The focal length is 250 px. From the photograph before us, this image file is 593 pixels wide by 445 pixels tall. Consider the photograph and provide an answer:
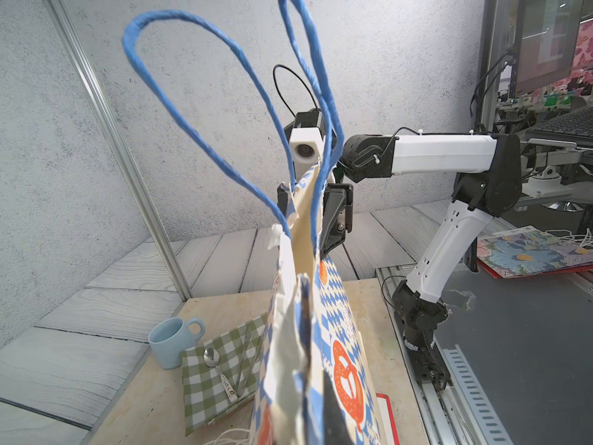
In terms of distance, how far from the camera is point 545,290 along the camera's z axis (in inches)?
25.18

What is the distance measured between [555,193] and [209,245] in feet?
4.82

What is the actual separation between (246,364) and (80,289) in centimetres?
43.1

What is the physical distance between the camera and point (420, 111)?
0.67 metres

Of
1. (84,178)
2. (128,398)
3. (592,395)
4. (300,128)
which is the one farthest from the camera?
(84,178)

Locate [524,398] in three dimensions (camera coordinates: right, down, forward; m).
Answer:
(0.424, 0.307, 0.431)

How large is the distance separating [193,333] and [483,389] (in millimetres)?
713

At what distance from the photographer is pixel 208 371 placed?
1.947 feet

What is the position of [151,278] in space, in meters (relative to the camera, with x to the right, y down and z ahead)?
(-0.470, 0.172, 0.809)

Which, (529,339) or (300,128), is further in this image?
(529,339)

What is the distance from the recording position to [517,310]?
0.60 m

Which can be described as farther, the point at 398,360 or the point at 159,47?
the point at 159,47

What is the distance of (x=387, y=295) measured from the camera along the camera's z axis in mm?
735

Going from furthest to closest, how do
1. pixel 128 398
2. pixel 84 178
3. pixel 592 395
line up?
1. pixel 84 178
2. pixel 128 398
3. pixel 592 395

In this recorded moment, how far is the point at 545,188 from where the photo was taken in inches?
42.74

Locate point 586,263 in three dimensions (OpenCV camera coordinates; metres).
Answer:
(0.802, 0.104, 0.654)

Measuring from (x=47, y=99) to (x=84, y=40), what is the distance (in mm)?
182

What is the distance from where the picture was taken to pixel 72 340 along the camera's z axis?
0.56 metres

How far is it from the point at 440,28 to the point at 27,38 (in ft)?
3.00

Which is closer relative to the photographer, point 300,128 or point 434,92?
point 300,128

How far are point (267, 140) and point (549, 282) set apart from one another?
874 millimetres

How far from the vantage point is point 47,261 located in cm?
54.6

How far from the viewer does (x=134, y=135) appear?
0.74m
